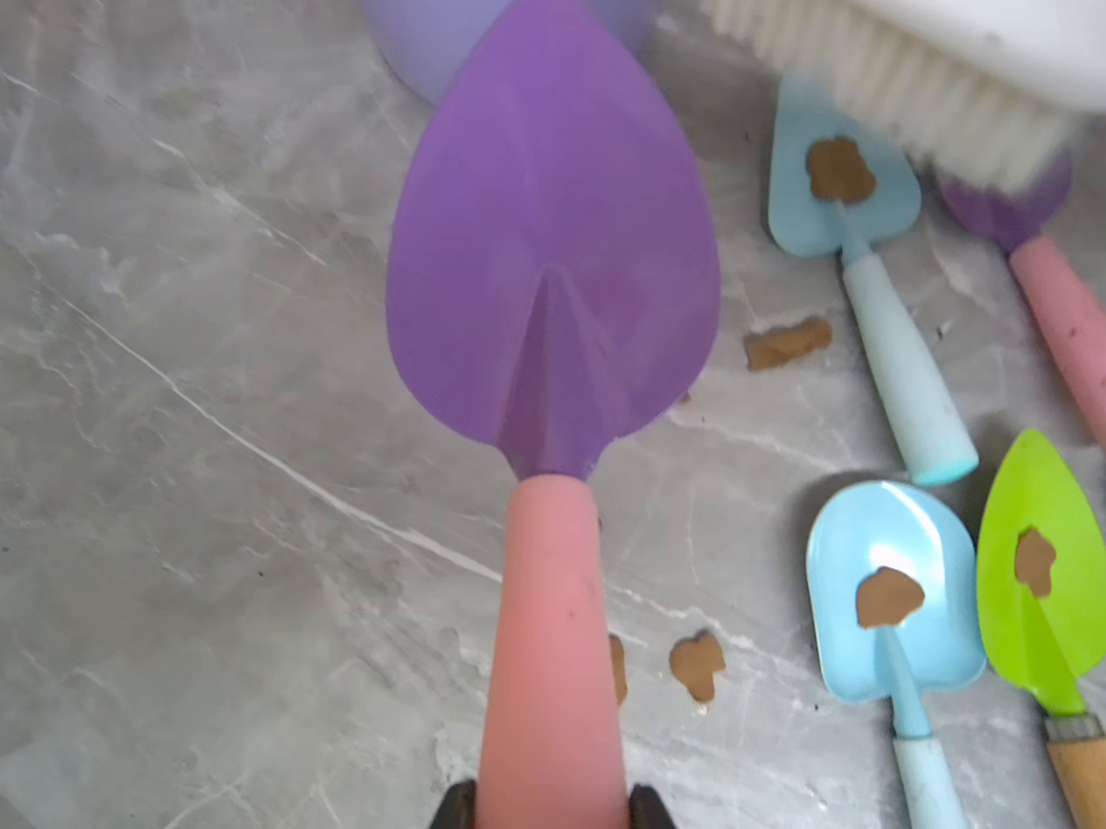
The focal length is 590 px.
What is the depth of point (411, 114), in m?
0.317
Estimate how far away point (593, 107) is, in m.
0.126
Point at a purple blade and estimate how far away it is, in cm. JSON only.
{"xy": [554, 265], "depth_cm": 12.4}
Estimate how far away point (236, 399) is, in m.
0.297
